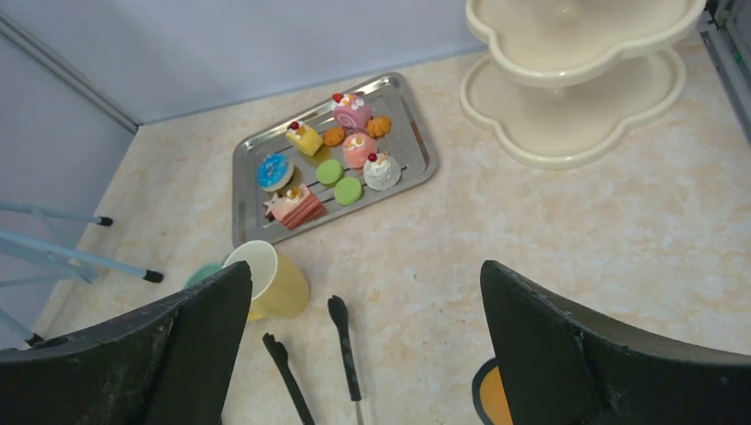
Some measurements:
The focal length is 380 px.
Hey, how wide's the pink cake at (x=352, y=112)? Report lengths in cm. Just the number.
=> 6.1
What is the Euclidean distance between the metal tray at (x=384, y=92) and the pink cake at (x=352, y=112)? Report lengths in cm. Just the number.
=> 9.0
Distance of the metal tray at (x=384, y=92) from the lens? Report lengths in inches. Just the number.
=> 26.6
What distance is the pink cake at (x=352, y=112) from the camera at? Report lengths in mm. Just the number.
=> 624
